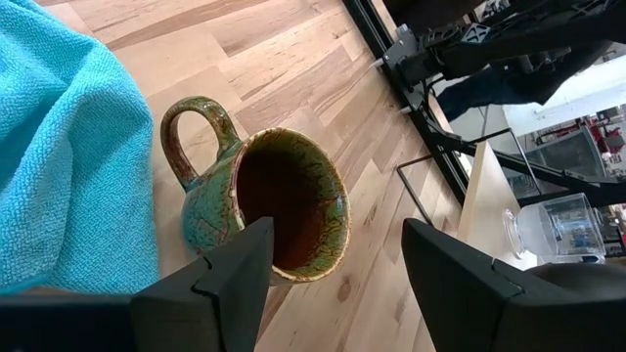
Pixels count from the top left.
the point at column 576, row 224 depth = 353 mm
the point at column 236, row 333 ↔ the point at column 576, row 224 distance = 420 mm
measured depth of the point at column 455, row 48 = 531 mm
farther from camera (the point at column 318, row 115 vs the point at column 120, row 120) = the point at column 318, row 115
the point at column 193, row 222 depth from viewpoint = 212 mm
